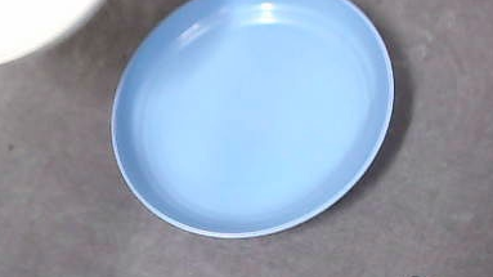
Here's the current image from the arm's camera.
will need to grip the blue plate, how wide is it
19.6 cm

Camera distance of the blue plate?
41.9 cm

